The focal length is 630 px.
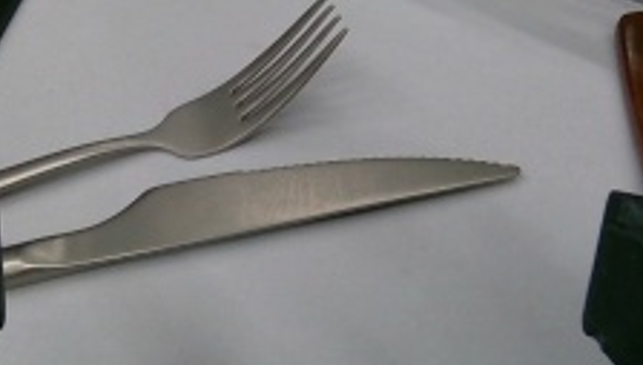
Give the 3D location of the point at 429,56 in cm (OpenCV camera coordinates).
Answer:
(3.2, -3.9, 19.5)

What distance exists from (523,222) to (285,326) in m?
0.063

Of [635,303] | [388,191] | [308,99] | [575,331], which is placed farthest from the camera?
[308,99]

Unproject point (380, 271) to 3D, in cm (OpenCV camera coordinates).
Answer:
(1.3, 2.1, 15.4)

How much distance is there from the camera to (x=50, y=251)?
0.159m

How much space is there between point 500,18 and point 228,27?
0.088 meters

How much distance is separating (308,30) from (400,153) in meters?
0.052

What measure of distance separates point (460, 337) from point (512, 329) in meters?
0.011

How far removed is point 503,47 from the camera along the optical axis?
19.4 cm

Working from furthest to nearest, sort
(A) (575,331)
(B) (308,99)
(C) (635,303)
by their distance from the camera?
(B) (308,99) → (A) (575,331) → (C) (635,303)

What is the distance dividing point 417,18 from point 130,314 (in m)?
0.128

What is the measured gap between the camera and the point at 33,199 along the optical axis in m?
0.175

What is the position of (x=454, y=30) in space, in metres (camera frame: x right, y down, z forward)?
(0.041, -0.048, 0.201)

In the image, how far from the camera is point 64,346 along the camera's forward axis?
0.485 ft

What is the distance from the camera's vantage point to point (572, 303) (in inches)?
5.78

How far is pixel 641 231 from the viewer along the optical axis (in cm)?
8.0

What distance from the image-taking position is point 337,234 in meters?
0.161

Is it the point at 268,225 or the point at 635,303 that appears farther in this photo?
the point at 268,225

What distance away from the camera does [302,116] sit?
7.29 inches

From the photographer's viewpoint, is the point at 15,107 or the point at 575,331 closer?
the point at 575,331

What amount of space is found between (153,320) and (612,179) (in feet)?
0.387

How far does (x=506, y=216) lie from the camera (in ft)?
0.526
